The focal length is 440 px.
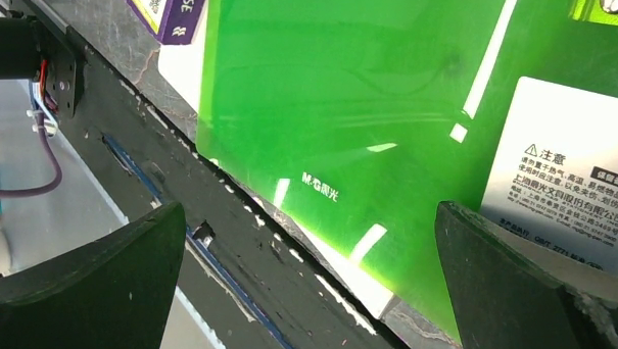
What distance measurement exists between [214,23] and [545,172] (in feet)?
0.666

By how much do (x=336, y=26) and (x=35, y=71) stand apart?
403 mm

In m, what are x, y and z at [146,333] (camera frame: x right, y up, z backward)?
(-0.042, -0.041, -0.116)

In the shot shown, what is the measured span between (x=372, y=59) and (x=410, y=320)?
12.1 centimetres

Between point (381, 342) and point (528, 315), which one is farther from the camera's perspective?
point (381, 342)

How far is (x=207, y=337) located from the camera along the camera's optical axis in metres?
0.339

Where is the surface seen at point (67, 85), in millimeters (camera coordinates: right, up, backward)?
(-234, 87, -427)

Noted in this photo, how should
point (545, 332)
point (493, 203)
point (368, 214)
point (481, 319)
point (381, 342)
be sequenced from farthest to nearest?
point (381, 342)
point (368, 214)
point (493, 203)
point (481, 319)
point (545, 332)

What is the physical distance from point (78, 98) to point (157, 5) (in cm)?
21.7

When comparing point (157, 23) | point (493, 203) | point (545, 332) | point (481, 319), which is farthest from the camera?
point (157, 23)

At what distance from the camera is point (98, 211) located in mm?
446

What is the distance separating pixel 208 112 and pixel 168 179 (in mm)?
91

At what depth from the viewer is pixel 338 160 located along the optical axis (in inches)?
7.65

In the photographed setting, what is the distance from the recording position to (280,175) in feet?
0.754

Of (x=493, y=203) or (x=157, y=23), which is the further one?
(x=157, y=23)

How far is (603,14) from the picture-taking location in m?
0.109

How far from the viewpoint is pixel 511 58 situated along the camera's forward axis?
0.130 m

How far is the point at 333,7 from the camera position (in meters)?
0.187

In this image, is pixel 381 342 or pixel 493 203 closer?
pixel 493 203

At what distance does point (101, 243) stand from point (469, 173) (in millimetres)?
112

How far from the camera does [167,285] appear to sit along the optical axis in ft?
0.431

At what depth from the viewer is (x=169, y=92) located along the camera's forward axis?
1.049 ft

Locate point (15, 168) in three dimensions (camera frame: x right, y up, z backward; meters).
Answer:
(-0.427, 0.009, -0.644)
